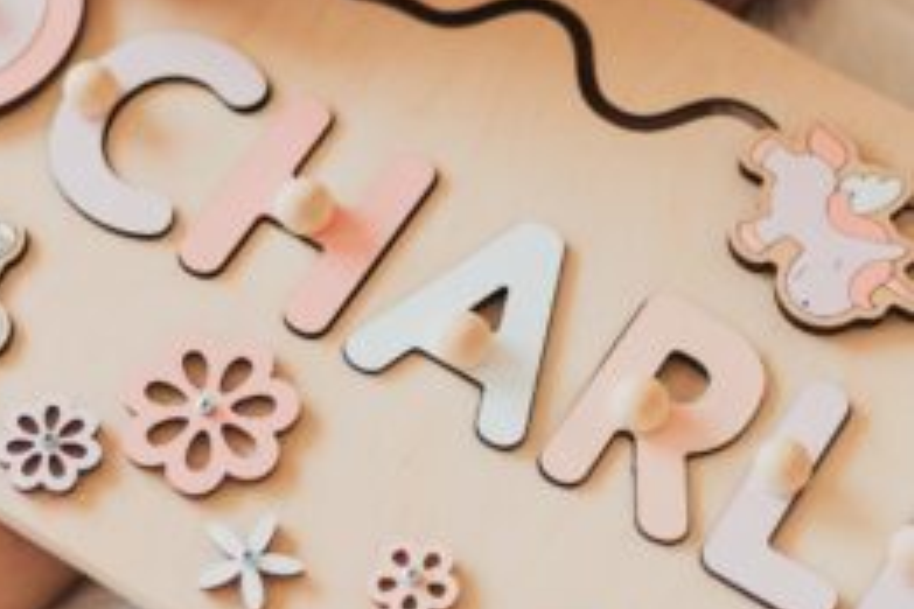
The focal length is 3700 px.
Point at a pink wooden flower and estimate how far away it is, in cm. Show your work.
Location: (211, 414)
Endpoints: (127, 442), (292, 390)
Size in pixels = sqrt((292 - 127)^2 + (442 - 390)^2) = 173 px
Actual size: about 4.9 cm
Distance = focal length * actual size / size in pixels = 3700 * 4.9 / 173 = 104.8 cm
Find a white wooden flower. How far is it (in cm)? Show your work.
Location: (250, 561)
Endpoints: (215, 561), (302, 572)
Size in pixels = sqrt((302 - 215)^2 + (572 - 561)^2) = 88 px
Actual size: about 2.4 cm
Distance = focal length * actual size / size in pixels = 3700 * 2.4 / 88 = 100.9 cm
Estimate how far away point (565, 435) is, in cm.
105.1
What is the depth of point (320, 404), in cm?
105.5
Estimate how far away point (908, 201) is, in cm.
109.1
